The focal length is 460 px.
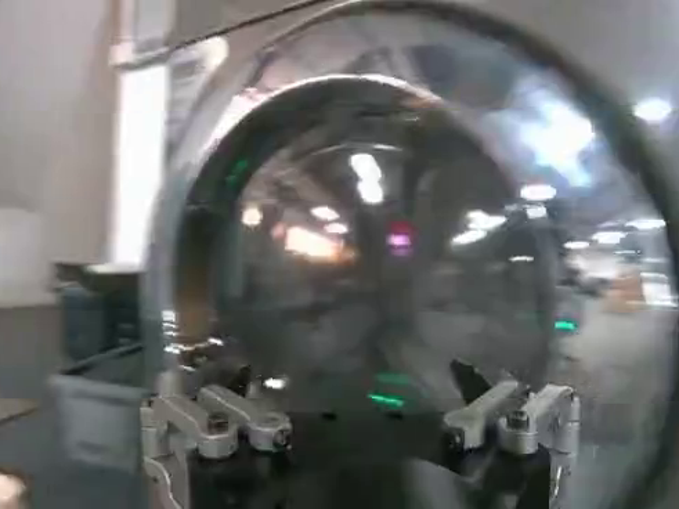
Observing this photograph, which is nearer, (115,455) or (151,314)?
(151,314)

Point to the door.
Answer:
[426,262]

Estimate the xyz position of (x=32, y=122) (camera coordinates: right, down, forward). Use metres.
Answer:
(-1.043, -0.447, 1.533)

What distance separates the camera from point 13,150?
4.922 feet

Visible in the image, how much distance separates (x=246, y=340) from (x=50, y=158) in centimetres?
144.2

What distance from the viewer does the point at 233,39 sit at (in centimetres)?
58.8

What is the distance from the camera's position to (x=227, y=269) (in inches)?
24.37

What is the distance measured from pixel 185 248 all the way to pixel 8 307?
3228 mm

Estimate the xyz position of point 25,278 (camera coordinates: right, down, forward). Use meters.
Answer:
(-2.191, 0.169, 3.132)

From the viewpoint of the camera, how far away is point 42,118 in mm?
1560

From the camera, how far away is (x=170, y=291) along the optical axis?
576 millimetres

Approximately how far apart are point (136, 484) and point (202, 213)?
2.773 feet

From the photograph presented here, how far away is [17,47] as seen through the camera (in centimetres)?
143.0

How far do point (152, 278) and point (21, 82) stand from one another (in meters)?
1.32

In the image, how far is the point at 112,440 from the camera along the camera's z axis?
1125 millimetres

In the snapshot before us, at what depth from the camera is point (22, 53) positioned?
4.757 ft

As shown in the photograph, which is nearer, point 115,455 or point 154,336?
point 154,336
